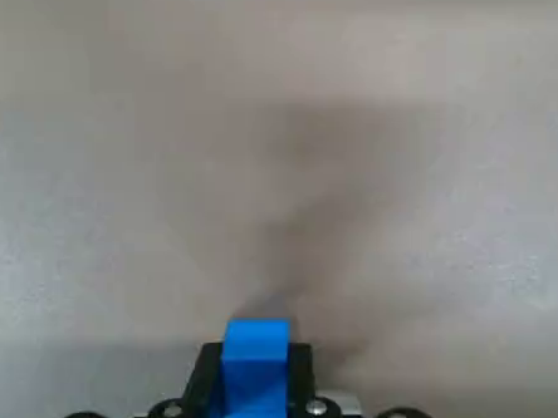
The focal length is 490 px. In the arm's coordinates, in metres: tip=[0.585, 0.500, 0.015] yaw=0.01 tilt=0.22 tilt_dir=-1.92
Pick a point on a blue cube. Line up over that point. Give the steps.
Blue cube: pixel (257, 374)
Where the gripper would land: (260, 364)
Offset right in the image ≈ 0.002 m
Offset up in the image ≈ 0.013 m (as if seen from straight overhead; perspective puts the point's pixel below the landing spot)
Image right, in the arm's axes = (cos(yaw), sin(yaw)) = (cos(0.01), sin(0.01)) = (1.000, 0.010)
Image up, in the arm's axes = (-sin(yaw), cos(yaw)) = (-0.010, 1.000)
Move = offset right × image right + offset up × image up = 0.002 × (1.000, 0.010) + 0.013 × (-0.010, 1.000) = (0.002, 0.013) m
New position = tip + move = (0.585, 0.500) + (0.002, 0.013) = (0.587, 0.513) m
Distance to move = √(0.002² + 0.013²) = 0.013 m
Lined up to begin with (within 0.02 m)? 0.013 < 0.02, so yes
